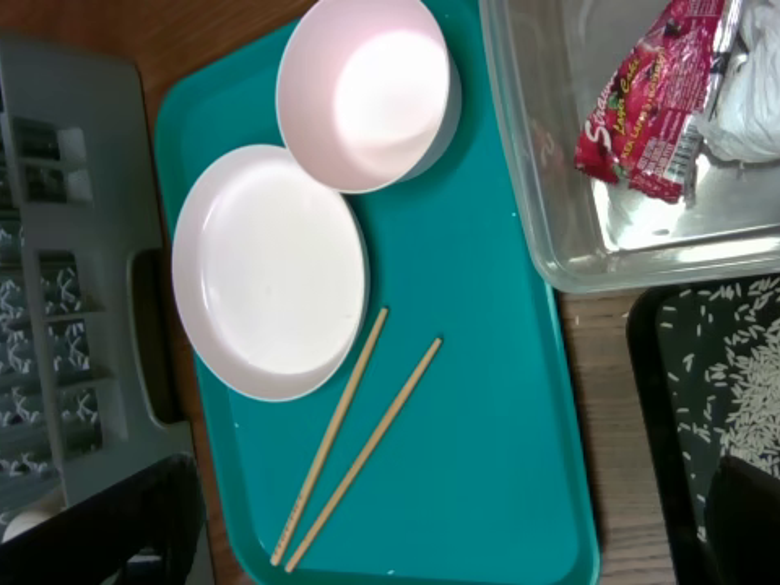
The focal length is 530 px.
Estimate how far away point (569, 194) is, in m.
0.294
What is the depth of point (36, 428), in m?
0.506
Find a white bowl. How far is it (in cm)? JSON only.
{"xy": [368, 82], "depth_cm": 34.8}
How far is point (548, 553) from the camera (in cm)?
32.5
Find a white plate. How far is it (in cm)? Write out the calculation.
Pixel: (267, 251)
Endpoints: (269, 147), (269, 400)
Apparent span = 400 − 147 = 253 px
Real span ≈ 18.4 cm
Depth = focal length × real span / apparent span = 530 × 18.4 / 253 = 38.5 cm
